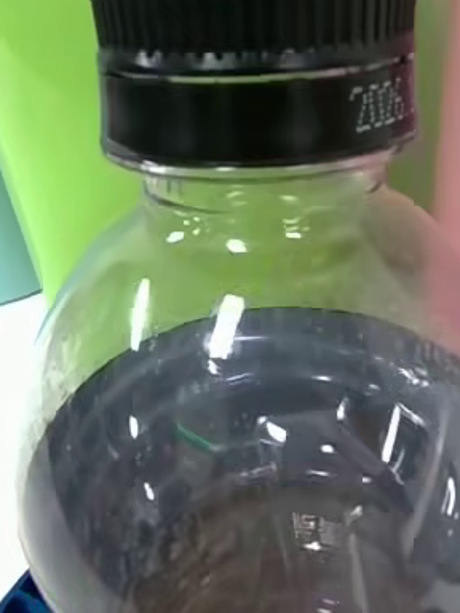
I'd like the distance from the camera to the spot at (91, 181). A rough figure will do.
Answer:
189 mm
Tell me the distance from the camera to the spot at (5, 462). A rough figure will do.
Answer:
253 mm
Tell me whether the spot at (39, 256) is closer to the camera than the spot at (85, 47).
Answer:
nope
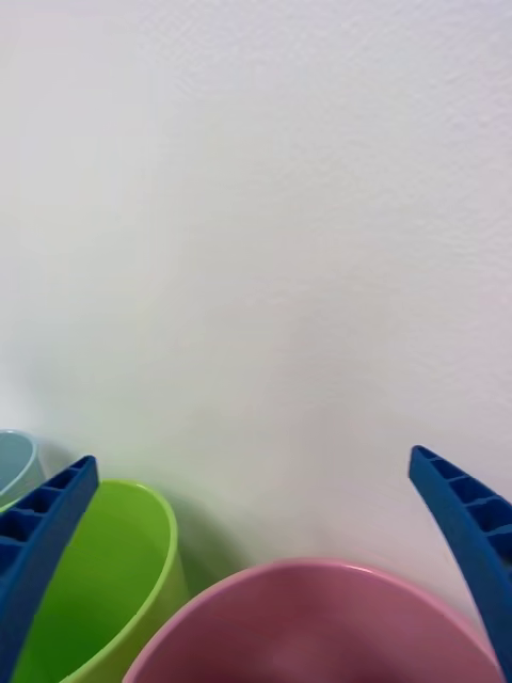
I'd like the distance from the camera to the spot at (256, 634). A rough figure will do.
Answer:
226 mm
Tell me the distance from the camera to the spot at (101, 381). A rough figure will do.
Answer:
322 mm
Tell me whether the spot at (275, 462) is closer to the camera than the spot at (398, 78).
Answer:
nope
